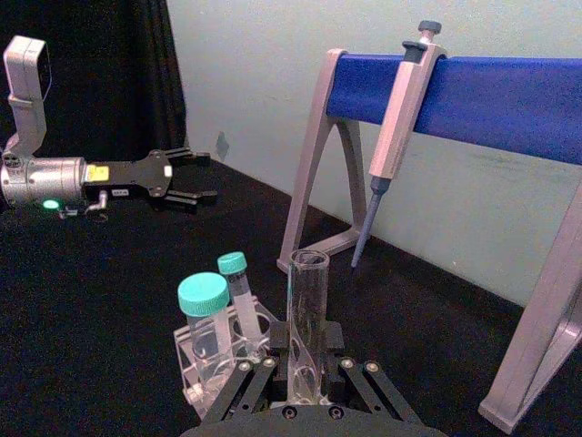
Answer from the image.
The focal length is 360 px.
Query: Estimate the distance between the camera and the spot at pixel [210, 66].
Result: Maybe 83.9 cm.
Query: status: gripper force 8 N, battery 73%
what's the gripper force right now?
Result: the gripper force is 8 N.
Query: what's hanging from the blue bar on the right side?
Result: a pipette
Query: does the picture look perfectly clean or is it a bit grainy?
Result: it's a bit grainy, especially in the dark areas.
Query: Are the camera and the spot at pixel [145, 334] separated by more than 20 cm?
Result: Yep
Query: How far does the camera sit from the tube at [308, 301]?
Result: I'd estimate 14.1 cm.
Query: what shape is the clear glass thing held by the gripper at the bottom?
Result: a tall, thin cylinder
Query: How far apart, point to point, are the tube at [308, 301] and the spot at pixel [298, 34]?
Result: They're about 56.5 cm apart.
